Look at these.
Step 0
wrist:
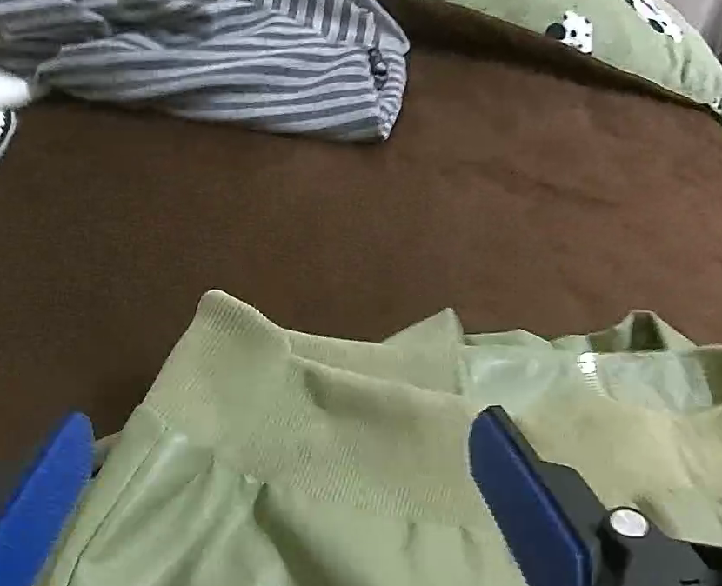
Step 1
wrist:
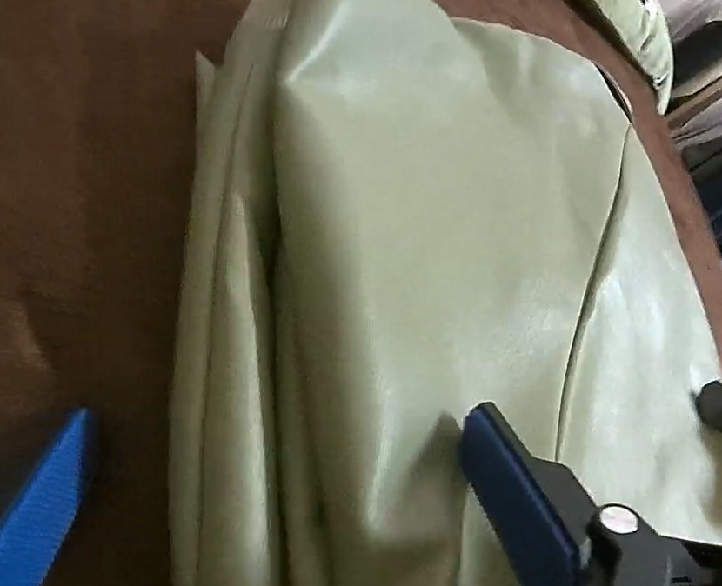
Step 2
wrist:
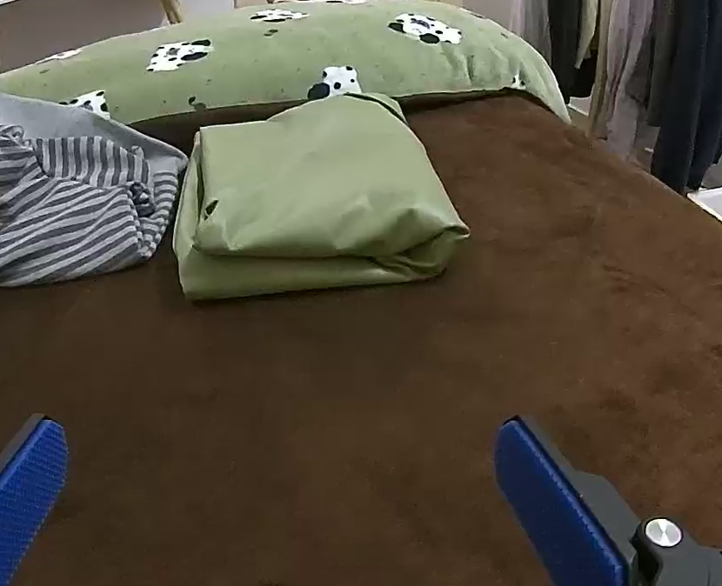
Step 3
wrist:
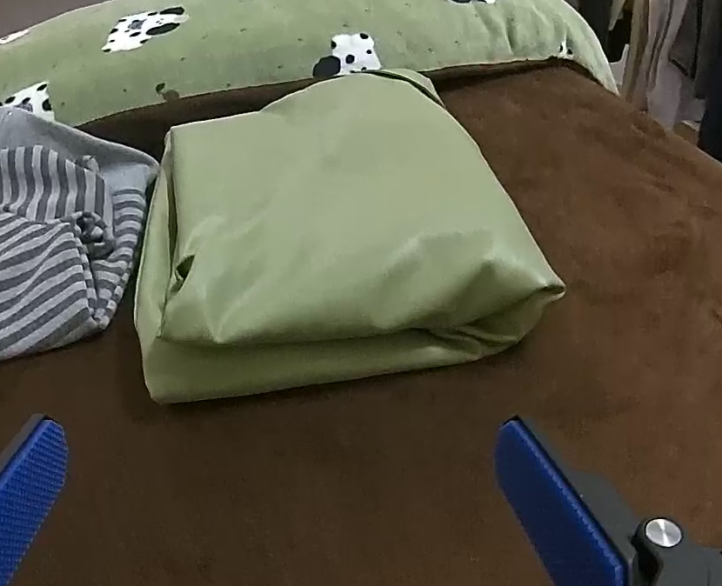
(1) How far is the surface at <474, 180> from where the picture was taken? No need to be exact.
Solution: 38 cm.
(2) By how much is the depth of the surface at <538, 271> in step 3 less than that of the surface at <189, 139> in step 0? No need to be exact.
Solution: 6 cm.
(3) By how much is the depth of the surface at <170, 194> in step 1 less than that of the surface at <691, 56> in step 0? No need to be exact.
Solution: 56 cm.
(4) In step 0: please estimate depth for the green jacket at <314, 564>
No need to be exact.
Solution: 17 cm.
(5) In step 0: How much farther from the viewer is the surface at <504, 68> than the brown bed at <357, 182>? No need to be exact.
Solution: 23 cm.
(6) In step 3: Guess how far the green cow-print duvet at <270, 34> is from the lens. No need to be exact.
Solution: 55 cm.
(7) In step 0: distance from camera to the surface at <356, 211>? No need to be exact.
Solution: 37 cm.
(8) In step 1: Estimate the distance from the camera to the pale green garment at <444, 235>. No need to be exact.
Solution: 13 cm.
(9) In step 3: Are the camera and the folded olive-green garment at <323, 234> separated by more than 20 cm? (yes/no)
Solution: Yes.
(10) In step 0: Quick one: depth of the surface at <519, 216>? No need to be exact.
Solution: 42 cm.
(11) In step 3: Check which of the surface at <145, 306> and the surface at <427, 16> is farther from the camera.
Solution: The surface at <427, 16>.
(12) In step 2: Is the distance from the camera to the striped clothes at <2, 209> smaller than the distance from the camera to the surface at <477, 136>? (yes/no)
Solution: Yes.
